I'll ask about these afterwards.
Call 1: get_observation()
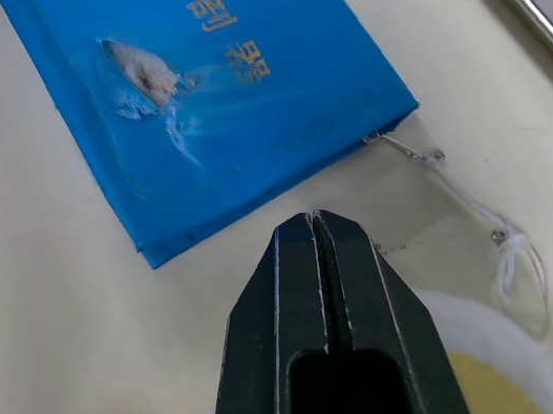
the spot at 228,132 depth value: 0.11 meters
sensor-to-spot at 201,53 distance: 0.12 meters
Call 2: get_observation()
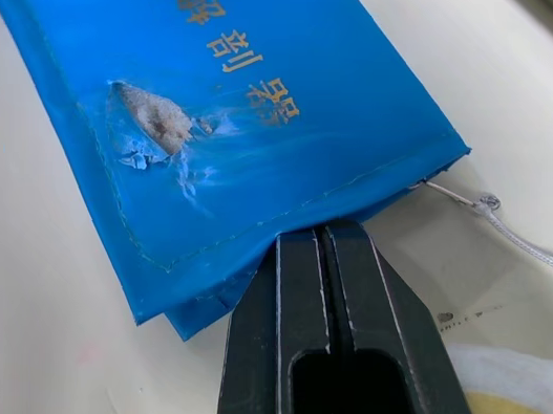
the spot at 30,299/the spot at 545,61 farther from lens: The spot at 545,61
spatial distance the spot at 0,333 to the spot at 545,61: 0.18 meters
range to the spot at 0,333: 0.09 meters
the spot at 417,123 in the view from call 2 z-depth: 0.11 meters
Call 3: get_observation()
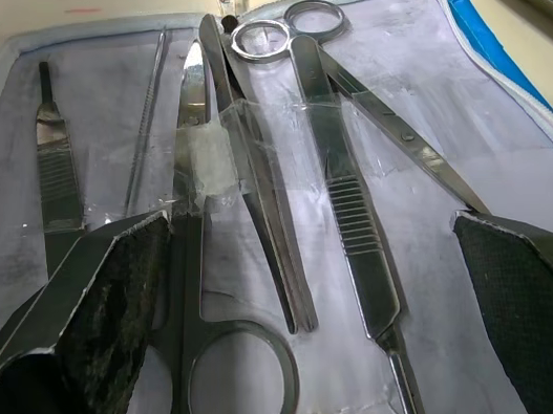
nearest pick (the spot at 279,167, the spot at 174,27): The spot at 279,167
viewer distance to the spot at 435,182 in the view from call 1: 0.13 meters
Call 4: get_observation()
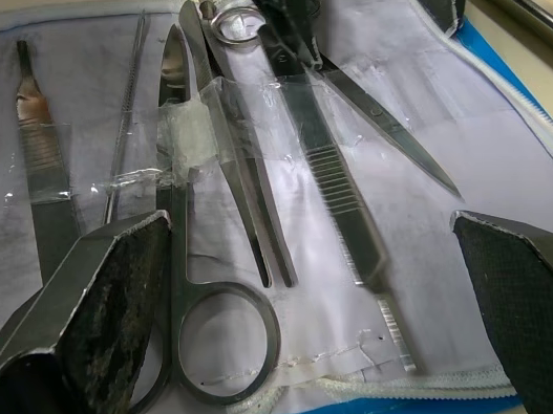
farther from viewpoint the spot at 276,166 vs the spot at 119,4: The spot at 119,4
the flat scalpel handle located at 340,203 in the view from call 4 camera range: 0.11 meters
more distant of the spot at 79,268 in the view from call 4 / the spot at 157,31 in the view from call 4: The spot at 157,31 in the view from call 4
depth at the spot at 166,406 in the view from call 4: 0.08 meters
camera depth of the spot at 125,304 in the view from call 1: 0.10 meters
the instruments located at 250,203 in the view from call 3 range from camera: 0.11 meters
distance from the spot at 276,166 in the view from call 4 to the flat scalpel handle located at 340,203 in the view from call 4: 0.02 meters
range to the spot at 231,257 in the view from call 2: 0.09 meters
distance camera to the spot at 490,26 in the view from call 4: 0.16 meters
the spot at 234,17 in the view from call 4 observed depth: 0.16 meters
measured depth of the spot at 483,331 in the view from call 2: 0.10 meters
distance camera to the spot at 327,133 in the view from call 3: 0.12 meters
